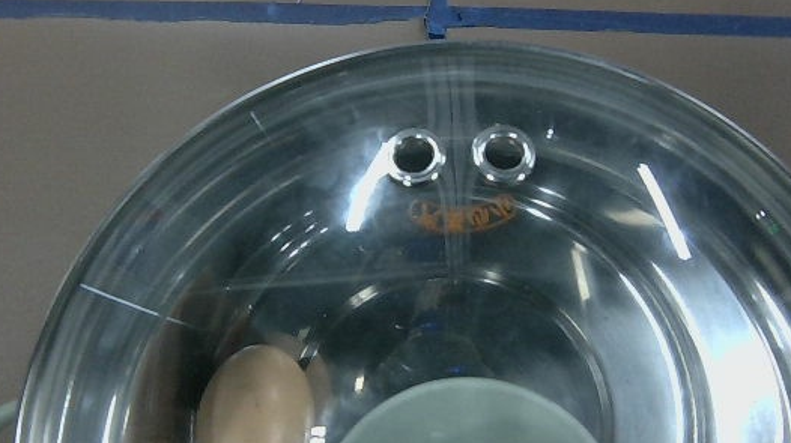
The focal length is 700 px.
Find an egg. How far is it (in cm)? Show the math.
Pixel: (251, 425)
Endpoints: (201, 402), (311, 437)
Apparent size = √((311 − 201)² + (437 − 402)²) = 115 px
Real size ≈ 4.0 cm
Depth = focal length × real size ÷ apparent size = 700 × 4.0 ÷ 115 = 24.3 cm
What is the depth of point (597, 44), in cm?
32.6
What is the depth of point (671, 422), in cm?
26.9
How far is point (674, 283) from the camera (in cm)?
24.9
